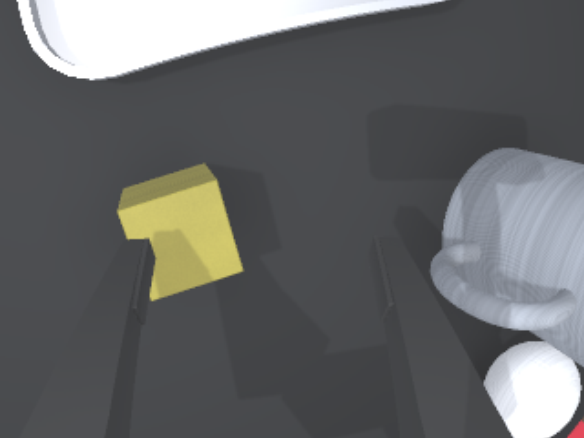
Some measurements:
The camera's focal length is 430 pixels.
Q: The block seen at (x=181, y=229) is how far from the camera in centimeters? Number only.
A: 13.7
Q: Which object, point (x=19, y=134) or point (x=521, y=258), has more distance to the camera?
A: point (x=521, y=258)
Q: Estimate the camera's range to the mug seen at (x=566, y=252). Report lengths in centimeters. Number only.
A: 14.1
Q: If you stretched a string from the block seen at (x=181, y=229) straight to point (x=19, y=134), how long would it be in centimeters? Number only.
A: 7.6
Q: From the viewpoint of this shot, is point (x=33, y=218) under 9 centimeters away? True or false?
A: false
Q: depth from camera for point (x=546, y=216)
Report lengths in centimeters. Number only.
A: 15.5
